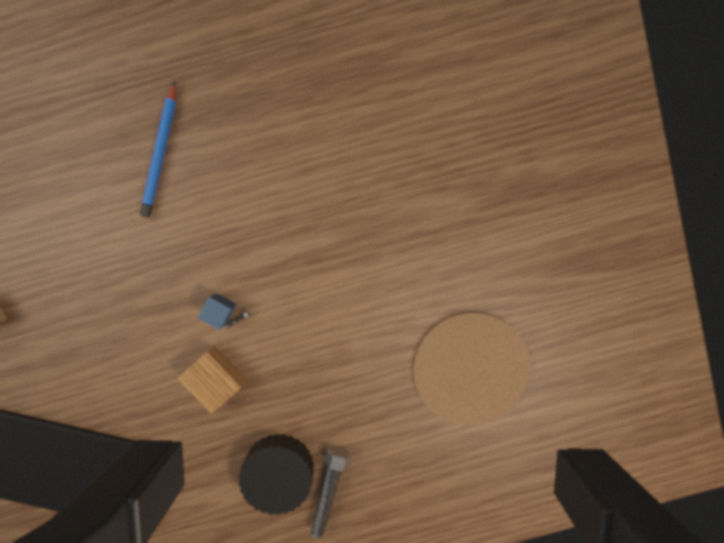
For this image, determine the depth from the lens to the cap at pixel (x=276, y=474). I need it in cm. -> 36.4 centimetres
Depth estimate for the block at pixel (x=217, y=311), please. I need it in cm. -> 34.8 centimetres
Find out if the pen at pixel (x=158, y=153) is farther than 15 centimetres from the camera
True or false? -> True
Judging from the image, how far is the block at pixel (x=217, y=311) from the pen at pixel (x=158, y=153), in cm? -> 13.0 centimetres
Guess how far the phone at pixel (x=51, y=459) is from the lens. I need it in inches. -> 14.7 inches
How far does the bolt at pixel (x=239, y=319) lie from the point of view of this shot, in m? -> 0.365 metres
